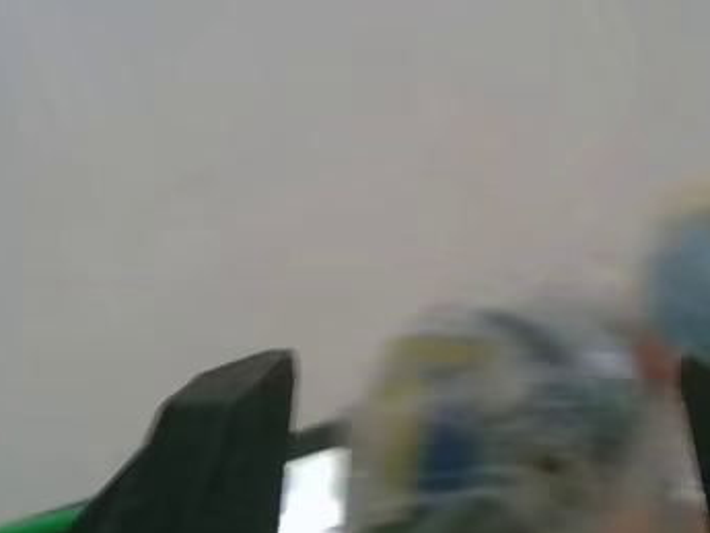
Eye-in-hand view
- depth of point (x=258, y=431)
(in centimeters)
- about 8.7 centimeters
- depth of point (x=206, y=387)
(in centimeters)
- about 9.1 centimeters
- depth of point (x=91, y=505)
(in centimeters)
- about 7.2 centimeters
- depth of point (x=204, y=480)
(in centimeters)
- about 7.0 centimeters
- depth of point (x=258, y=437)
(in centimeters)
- about 8.6 centimeters
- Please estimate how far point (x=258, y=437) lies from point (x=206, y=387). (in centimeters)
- about 0.9 centimeters
